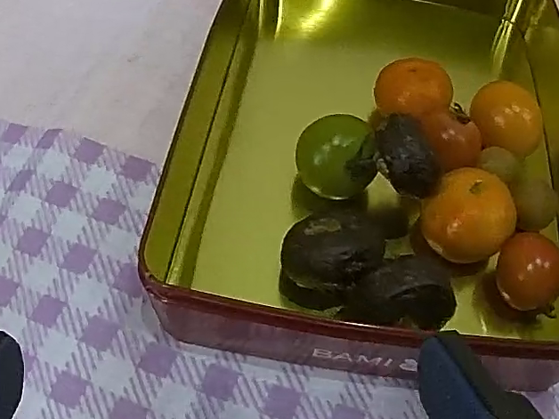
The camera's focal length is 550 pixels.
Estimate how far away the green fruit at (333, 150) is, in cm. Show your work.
Real span ~ 3.5 cm
Endpoints: (328, 116), (342, 198)
Span in pixels = sqrt((342 - 328)**2 + (198 - 116)**2) = 83 px
Depth = focal length * real span / span in pixels = 550 * 3.5 / 83 = 23.2 cm
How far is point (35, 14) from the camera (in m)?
0.340
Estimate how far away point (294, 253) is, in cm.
20.2
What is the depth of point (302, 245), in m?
0.202
